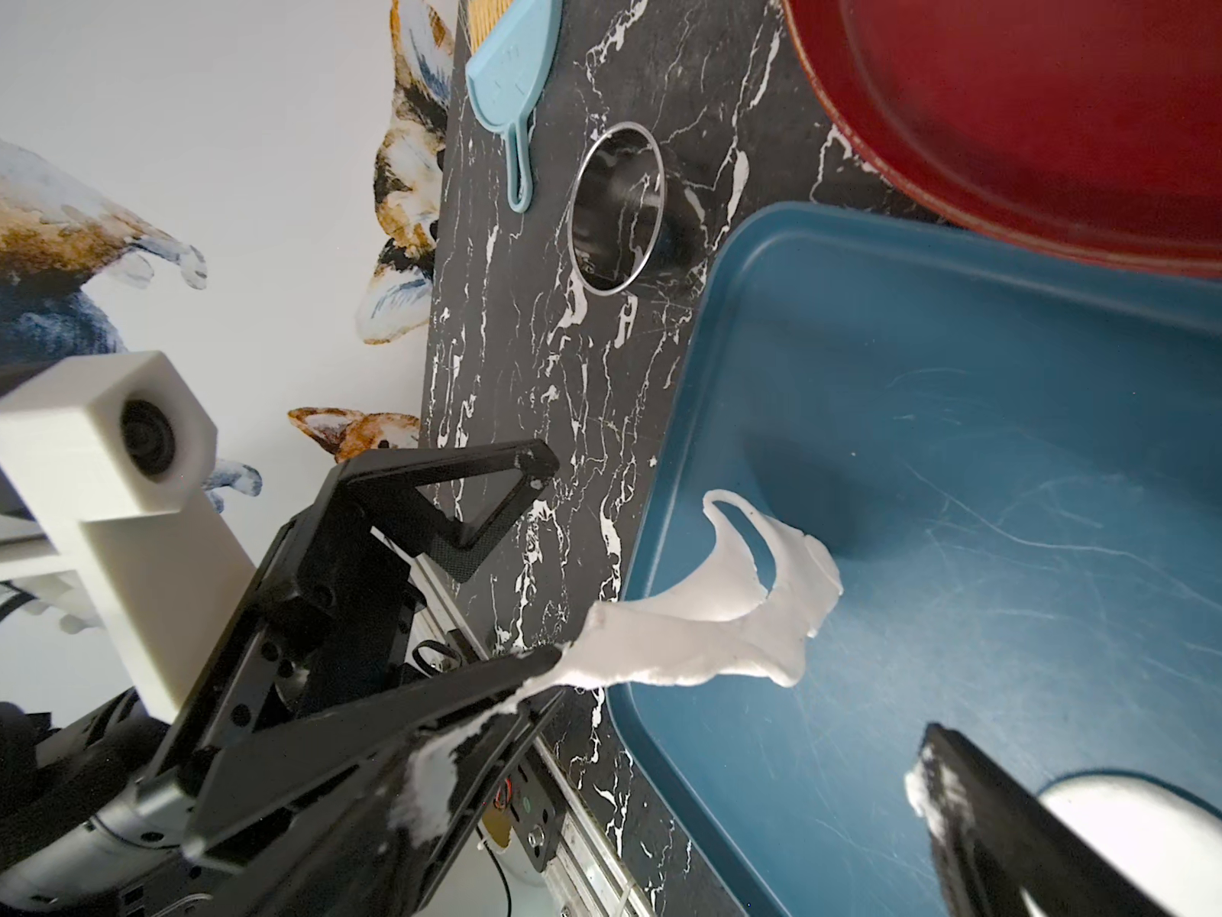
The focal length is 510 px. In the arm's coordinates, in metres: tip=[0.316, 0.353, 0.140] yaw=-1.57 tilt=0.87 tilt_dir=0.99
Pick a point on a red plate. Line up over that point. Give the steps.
Red plate: pixel (1213, 138)
Going straight down, the gripper lands at: (926, 611)
Offset right in the picture ≈ 0.067 m
Offset up in the picture ≈ 0.127 m
Picture right, in the arm's axes = (cos(yaw), sin(yaw)) = (cos(-1.57), sin(-1.57)) = (0.001, -1.000)
Picture up, in the arm's axes = (-sin(yaw), cos(yaw)) = (1.000, 0.001)
Move = offset right · picture right + offset up · picture up = 0.067 · (0.001, -1.000) + 0.127 · (1.000, 0.001) = (0.127, -0.067) m
Goal = tip + move = (0.316, 0.353) + (0.127, -0.067) = (0.443, 0.286) m
Distance to move = √(0.127² + (-0.067)²) = 0.144 m
Lined up to begin with (within 0.02 m)? 0.144 ≥ 0.02, so no
